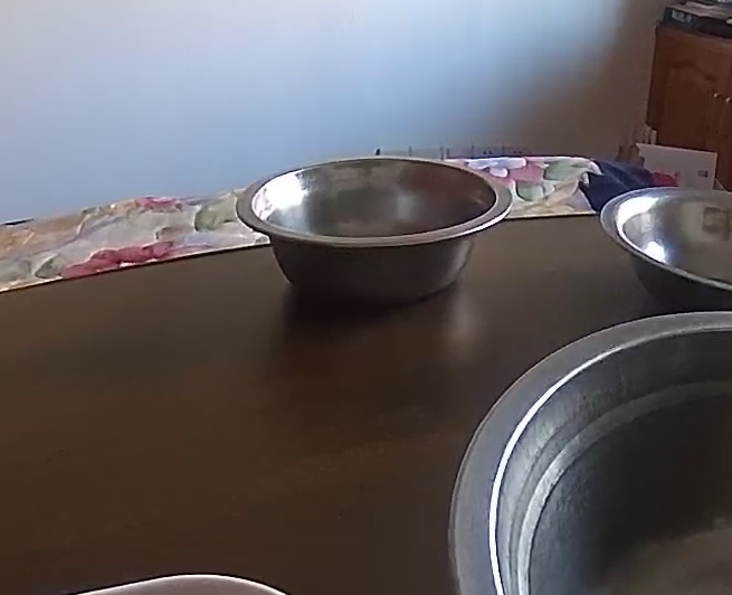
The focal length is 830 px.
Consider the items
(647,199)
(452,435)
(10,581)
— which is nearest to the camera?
(10,581)

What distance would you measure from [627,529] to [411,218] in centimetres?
26.7

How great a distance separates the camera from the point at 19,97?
191.4 cm

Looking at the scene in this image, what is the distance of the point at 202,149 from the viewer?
2.069 meters

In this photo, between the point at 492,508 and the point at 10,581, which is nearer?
the point at 492,508

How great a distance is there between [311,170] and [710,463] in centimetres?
28.9

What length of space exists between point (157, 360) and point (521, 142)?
197.1 centimetres

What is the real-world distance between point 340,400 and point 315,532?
0.246 feet

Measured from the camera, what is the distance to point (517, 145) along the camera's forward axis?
2.212m

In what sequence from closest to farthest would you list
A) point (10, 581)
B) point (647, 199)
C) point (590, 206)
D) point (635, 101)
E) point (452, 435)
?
point (10, 581), point (452, 435), point (647, 199), point (590, 206), point (635, 101)

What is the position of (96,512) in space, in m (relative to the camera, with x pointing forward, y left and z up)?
(0.263, 0.092, -0.066)

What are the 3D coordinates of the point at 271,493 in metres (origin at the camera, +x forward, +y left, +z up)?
(0.267, 0.032, -0.062)

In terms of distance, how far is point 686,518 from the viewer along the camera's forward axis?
0.651 ft

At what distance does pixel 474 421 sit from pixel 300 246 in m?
0.113

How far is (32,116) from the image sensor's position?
1.944 metres

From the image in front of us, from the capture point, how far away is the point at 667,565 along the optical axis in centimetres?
19.3

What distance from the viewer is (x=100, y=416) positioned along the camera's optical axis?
1.040 feet

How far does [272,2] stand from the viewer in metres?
1.960

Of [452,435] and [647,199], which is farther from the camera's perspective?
[647,199]

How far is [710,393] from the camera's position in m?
0.204

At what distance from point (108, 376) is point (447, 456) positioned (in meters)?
0.154

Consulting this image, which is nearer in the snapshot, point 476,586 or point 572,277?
point 476,586

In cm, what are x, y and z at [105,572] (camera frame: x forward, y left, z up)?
(23.7, 8.2, -7.8)
